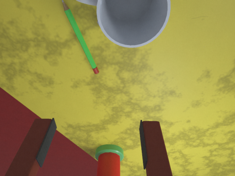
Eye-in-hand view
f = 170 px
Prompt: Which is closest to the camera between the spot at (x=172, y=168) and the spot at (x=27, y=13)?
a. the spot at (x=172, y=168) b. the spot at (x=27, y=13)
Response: b

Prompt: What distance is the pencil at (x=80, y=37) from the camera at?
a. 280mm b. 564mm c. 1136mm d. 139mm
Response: a

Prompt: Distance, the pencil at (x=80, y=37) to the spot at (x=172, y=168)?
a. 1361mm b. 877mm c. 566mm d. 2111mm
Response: c

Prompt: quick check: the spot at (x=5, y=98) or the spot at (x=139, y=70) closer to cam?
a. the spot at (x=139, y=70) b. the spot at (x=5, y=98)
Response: a

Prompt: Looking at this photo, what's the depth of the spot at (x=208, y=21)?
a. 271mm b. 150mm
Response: a

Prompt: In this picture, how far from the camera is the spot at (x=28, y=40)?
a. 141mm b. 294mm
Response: b

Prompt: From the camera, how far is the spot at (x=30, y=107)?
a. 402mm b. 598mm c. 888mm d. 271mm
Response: a

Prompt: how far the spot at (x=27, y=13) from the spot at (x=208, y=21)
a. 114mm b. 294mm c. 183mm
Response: b

